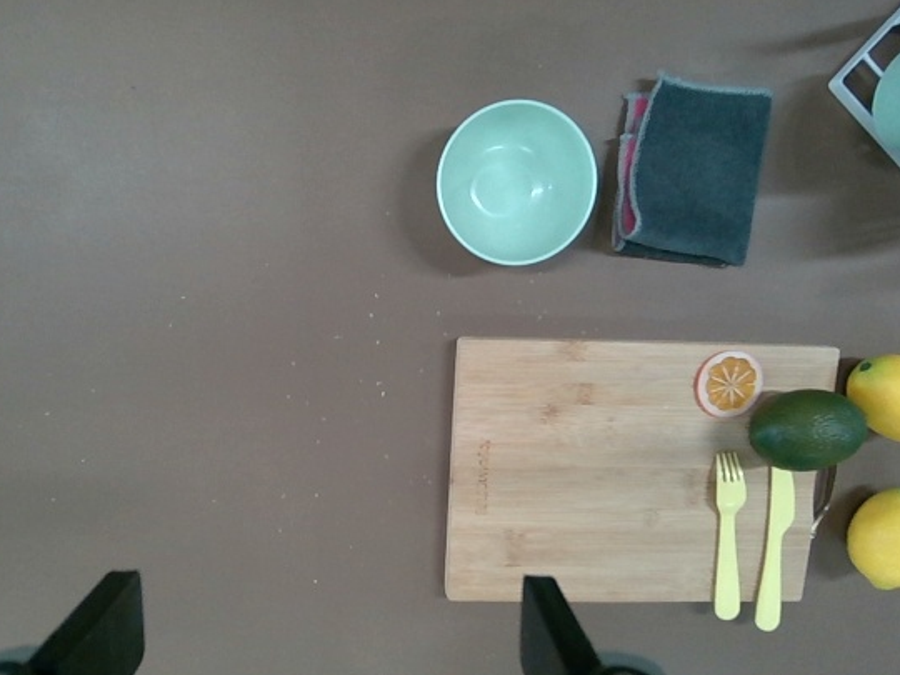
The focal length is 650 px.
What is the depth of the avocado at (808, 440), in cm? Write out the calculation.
True size: about 6.3 cm
Edges: (803, 391), (812, 468)
Size in the image = sqrt((812 - 803)^2 + (468 - 391)^2) = 78 px
Depth = focal length * true size / size in the image = 650 * 6.3 / 78 = 52.5 cm
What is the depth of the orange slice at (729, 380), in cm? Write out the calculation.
True size: about 5.8 cm
Edges: (729, 350), (729, 417)
Size in the image = 417 - 350 = 67 px
Depth = focal length * true size / size in the image = 650 * 5.8 / 67 = 56.3 cm
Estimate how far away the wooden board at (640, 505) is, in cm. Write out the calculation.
True size: about 23.9 cm
Edges: (639, 600), (643, 341)
Size in the image = sqrt((643 - 639)^2 + (600 - 341)^2) = 259 px
Depth = focal length * true size / size in the image = 650 * 23.9 / 259 = 60.0 cm
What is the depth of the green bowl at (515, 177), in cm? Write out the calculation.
True size: about 12.1 cm
Edges: (517, 100), (517, 264)
Size in the image = 264 - 100 = 164 px
Depth = focal length * true size / size in the image = 650 * 12.1 / 164 = 48.0 cm
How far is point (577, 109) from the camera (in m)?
0.52
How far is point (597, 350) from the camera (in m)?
0.54
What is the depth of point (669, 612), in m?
0.60
